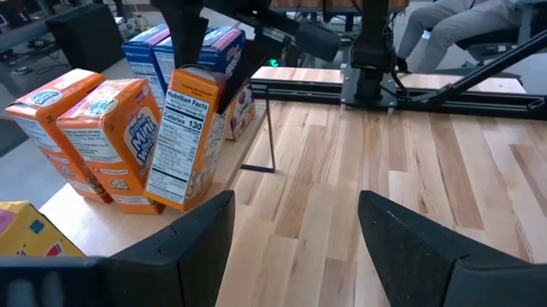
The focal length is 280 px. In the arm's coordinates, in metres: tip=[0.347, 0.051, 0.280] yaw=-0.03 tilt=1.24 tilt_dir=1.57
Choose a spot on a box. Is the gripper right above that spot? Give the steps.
Box: at (189, 136)
Going straight down, the gripper lands: below the image
Error right in the image ≈ -0.088 m
Error up in the image ≈ 0.118 m
Image right, in the arm's axes = (cos(yaw), sin(yaw)) = (cos(-0.03), sin(-0.03)) = (1.000, -0.030)
Image up, in the arm's axes = (-sin(yaw), cos(yaw)) = (0.030, 1.000)
Move = error right × image right + error up × image up = -0.088 × (1.000, -0.030) + 0.118 × (0.030, 1.000) = (-0.084, 0.121) m
Target = tip + move = (0.347, 0.051) + (-0.084, 0.121) = (0.263, 0.172) m
Length of the move = √((-0.084)² + 0.121²) = 0.147 m
Lined up (within 0.02 m)? 0.147 ≥ 0.02, so no
